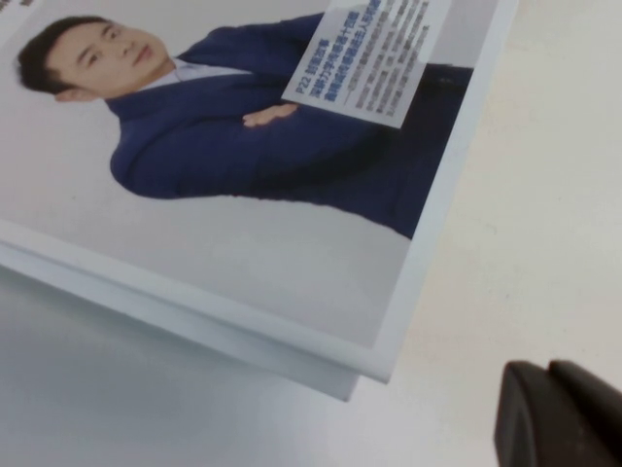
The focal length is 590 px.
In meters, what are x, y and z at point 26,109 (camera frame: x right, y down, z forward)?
(-0.115, -0.056, 0.243)

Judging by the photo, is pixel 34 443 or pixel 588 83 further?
pixel 588 83

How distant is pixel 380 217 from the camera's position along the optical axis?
0.209m

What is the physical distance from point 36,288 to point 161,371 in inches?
2.58

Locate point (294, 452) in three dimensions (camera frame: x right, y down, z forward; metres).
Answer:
(-0.005, 0.074, 0.214)

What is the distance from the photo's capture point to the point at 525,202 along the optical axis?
262 mm

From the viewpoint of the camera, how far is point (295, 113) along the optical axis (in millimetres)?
234

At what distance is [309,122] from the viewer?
0.760 ft

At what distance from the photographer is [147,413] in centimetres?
22.0

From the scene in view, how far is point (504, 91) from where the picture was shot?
11.52 inches

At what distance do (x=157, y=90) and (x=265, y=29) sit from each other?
0.054 metres

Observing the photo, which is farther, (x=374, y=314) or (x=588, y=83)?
(x=588, y=83)

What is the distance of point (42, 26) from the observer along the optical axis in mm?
265

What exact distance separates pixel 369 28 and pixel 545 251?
0.121 m

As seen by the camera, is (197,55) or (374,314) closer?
(374,314)

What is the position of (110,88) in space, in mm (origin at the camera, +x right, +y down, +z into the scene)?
(-82, -66, 246)

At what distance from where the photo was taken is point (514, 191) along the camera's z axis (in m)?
0.265

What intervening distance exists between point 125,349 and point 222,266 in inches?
2.42

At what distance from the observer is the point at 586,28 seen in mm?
310

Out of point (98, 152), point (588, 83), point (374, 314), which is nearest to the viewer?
point (374, 314)

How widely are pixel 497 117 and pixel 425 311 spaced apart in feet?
0.358

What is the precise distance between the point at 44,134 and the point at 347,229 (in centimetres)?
12.8

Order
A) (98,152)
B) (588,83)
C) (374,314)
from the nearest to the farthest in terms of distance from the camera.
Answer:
1. (374,314)
2. (98,152)
3. (588,83)
